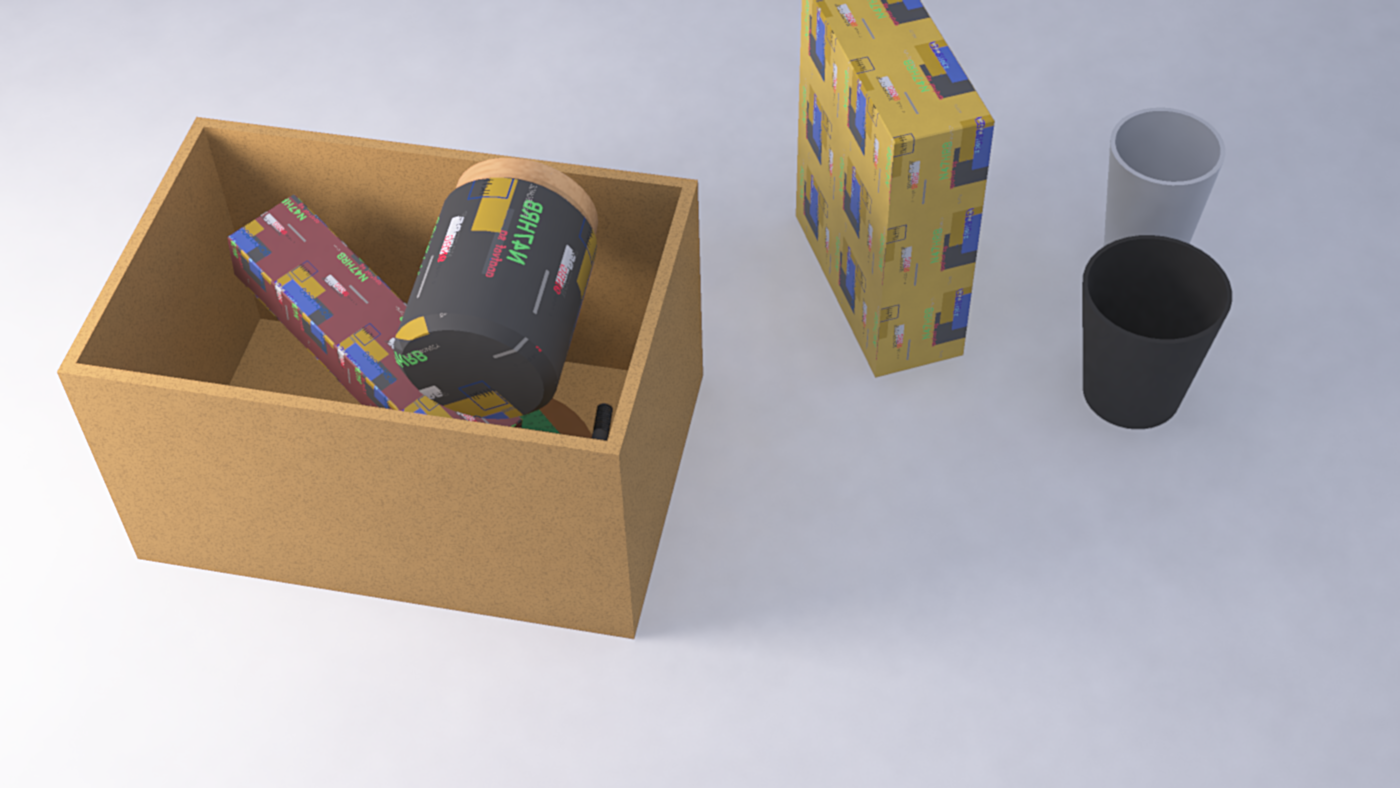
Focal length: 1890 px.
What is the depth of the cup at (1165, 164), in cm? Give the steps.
Physical size ≈ 8.3 cm
Edge pixels: (1161, 235), (1169, 108)
Size in the image = √((1169 - 1161)² + (235 - 108)²) = 127 px
Distance from the camera = focal length · physical size / size in the image = 1890 · 8.3 / 127 = 123.5 cm
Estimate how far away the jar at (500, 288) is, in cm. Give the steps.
Physical size ≈ 8.6 cm
Edge pixels: (422, 262), (578, 314)
Size in the image = √((578 - 422)² + (314 - 262)²) = 164 px
Distance from the camera = focal length · physical size / size in the image = 1890 · 8.6 / 164 = 99.1 cm
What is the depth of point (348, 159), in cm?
109.6
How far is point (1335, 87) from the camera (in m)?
1.355
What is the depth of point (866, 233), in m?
1.128
